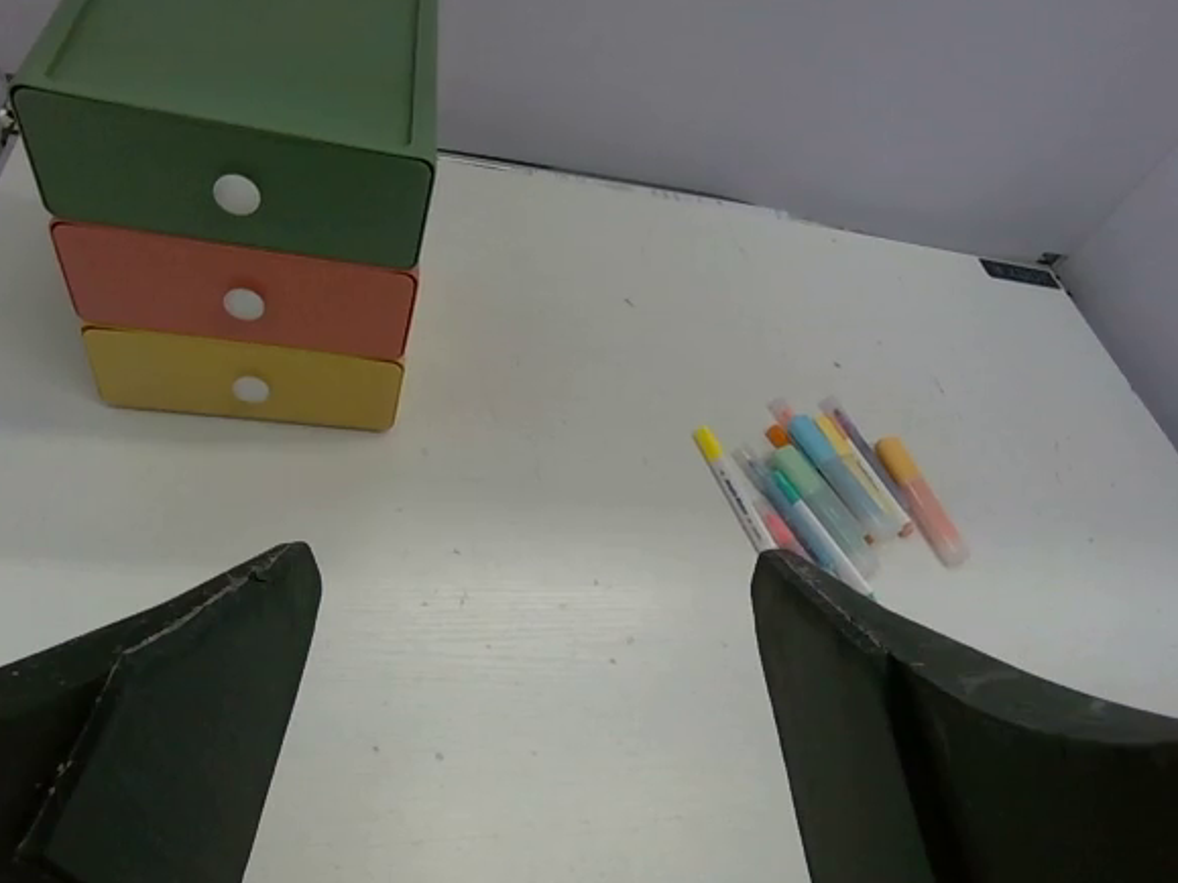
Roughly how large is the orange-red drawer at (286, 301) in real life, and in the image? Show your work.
Physical size ≈ 18.4 cm
Opposite edges: (63, 270), (410, 319)
Apparent size = sqrt((410 - 63)^2 + (319 - 270)^2) = 350 px
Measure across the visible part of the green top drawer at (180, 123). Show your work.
Physical size ≈ 18.6 cm
Opposite edges: (21, 123), (434, 123)
Apparent size = 434 - 21 = 413 px
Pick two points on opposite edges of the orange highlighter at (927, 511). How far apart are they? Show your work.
Physical size ≈ 11.6 cm
Opposite edges: (882, 441), (960, 563)
Apparent size = sqrt((960 - 882)^2 + (563 - 441)^2) = 145 px
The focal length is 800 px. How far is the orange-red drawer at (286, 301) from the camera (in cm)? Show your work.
Distance from the camera = focal length * physical size / apparent size = 800 * 18.4 / 350 = 42.1 cm
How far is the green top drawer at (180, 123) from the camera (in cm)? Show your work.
Distance from the camera = focal length * physical size / apparent size = 800 * 18.6 / 413 = 36.0 cm
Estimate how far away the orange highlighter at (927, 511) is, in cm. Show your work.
Distance from the camera = focal length * physical size / apparent size = 800 * 11.6 / 145 = 64.0 cm
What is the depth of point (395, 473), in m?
0.545
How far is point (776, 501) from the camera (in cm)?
61.6
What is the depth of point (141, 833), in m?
0.090
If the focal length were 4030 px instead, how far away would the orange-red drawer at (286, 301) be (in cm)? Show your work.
Distance from the camera = focal length * physical size / apparent size = 4030 * 18.4 / 350 = 211.9 cm
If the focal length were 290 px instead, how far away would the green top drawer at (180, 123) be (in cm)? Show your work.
Distance from the camera = focal length * physical size / apparent size = 290 * 18.6 / 413 = 13.1 cm
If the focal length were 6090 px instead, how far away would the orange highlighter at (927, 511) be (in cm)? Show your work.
Distance from the camera = focal length * physical size / apparent size = 6090 * 11.6 / 145 = 487.2 cm
